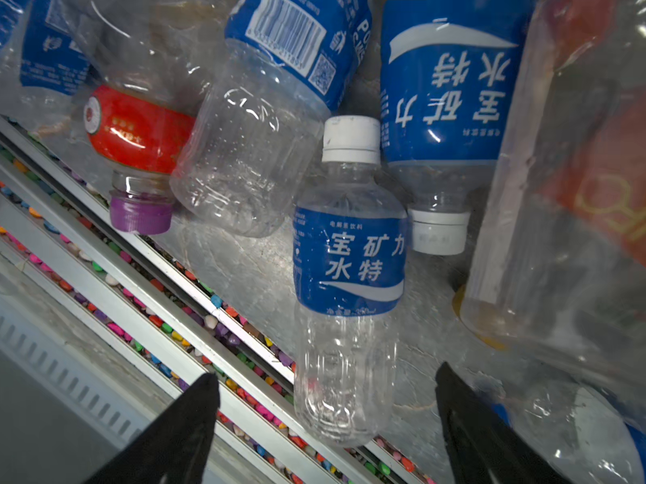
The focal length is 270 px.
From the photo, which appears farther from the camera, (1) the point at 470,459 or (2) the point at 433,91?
(2) the point at 433,91

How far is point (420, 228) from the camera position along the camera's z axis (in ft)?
0.456

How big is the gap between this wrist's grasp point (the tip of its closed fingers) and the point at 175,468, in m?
0.047

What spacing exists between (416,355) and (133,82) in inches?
9.06

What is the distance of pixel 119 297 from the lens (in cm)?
22.1

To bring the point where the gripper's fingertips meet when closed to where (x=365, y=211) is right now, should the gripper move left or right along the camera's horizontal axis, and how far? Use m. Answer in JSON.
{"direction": "right", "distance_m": 0.019}

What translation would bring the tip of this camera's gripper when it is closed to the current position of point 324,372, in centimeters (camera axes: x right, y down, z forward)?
(0.0, 1.8, 5.3)

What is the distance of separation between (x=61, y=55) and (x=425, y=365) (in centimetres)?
29.8

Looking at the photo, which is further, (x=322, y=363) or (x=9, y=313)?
(x=9, y=313)

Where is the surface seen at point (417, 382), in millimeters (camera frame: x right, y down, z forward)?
(70, 96, 202)

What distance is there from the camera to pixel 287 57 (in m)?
0.110

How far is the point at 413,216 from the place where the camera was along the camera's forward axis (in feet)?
0.465

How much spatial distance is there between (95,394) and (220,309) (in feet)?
0.419

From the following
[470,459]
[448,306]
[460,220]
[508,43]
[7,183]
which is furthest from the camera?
[7,183]

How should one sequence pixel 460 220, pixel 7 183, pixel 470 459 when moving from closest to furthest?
pixel 470 459 < pixel 460 220 < pixel 7 183

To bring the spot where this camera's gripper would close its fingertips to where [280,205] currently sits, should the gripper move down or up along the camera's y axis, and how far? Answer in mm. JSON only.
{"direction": "up", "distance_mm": 66}

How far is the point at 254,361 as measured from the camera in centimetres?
23.9

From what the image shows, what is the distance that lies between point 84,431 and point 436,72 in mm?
365

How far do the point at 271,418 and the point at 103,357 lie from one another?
0.147 meters

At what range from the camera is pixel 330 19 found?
10.9cm

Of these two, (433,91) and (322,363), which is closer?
(433,91)

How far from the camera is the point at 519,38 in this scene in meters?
0.104

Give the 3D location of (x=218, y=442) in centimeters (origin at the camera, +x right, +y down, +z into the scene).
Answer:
(-8.7, 15.7, 23.5)

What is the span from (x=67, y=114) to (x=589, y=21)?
304 mm

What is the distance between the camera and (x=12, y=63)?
0.480 feet

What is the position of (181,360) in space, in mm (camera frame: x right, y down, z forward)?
(-114, 89, 224)

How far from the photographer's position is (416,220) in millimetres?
141
